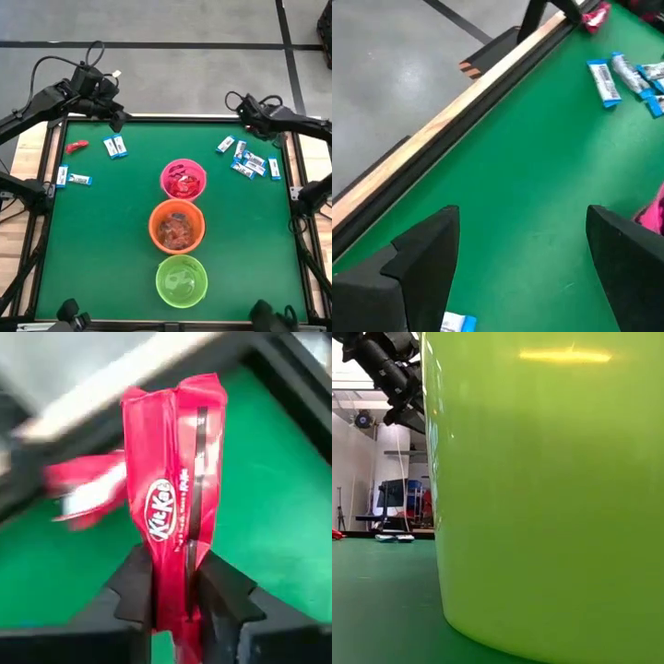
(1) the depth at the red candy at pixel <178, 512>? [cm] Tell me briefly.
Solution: It's about 8.3 centimetres away.
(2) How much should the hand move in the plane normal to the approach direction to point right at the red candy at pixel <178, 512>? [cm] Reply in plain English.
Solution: Needs 0.3 centimetres left and 2.4 centimetres up to point at the red candy at pixel <178, 512>.
